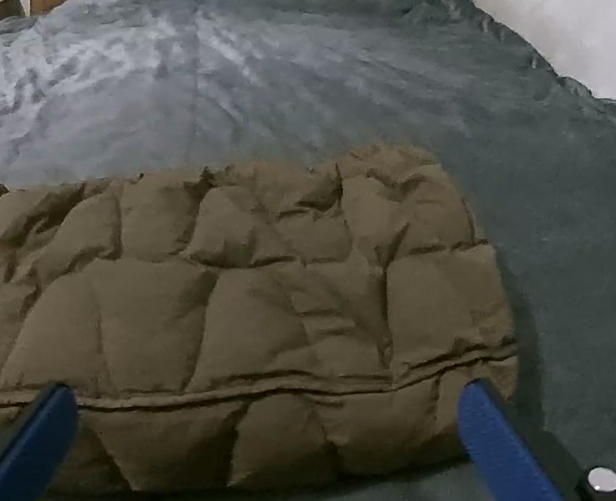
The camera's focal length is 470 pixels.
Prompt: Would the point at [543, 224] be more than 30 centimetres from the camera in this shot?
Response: yes

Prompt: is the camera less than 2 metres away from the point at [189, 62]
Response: yes

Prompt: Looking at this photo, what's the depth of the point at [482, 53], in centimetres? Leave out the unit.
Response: 116.5

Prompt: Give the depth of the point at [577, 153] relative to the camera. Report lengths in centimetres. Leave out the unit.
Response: 71.1

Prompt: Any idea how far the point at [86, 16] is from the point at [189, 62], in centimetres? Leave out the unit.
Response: 67.7

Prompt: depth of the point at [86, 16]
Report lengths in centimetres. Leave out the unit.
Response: 131.1

